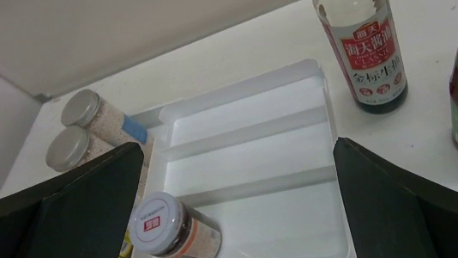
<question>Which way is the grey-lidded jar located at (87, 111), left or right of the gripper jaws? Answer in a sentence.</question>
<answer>Pretty sure it's left.</answer>
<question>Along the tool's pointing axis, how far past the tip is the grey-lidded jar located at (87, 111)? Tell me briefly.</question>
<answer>Looks like 0.191 m.</answer>
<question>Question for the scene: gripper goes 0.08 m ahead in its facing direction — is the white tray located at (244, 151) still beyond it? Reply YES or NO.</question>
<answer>YES.</answer>
